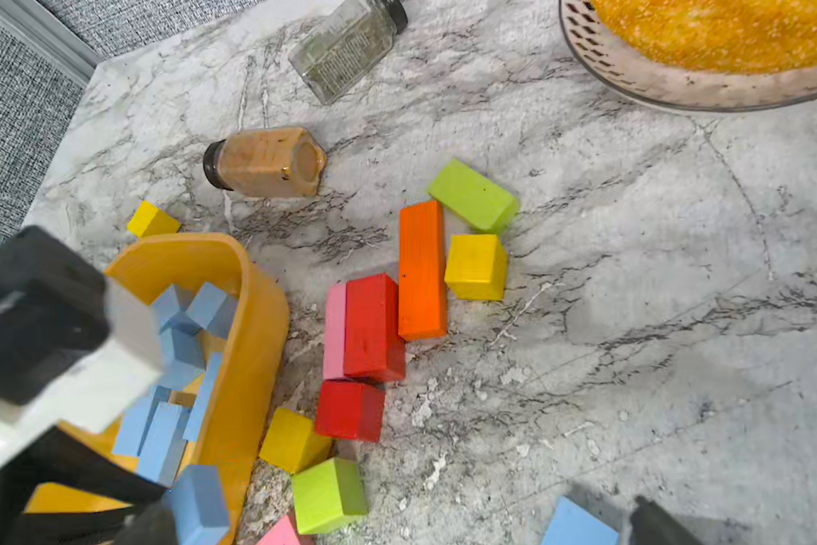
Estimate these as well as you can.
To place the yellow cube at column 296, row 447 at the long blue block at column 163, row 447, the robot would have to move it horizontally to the left in the image.
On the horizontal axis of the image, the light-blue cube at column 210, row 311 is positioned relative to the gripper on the left.
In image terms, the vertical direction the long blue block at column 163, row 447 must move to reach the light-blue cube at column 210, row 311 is up.
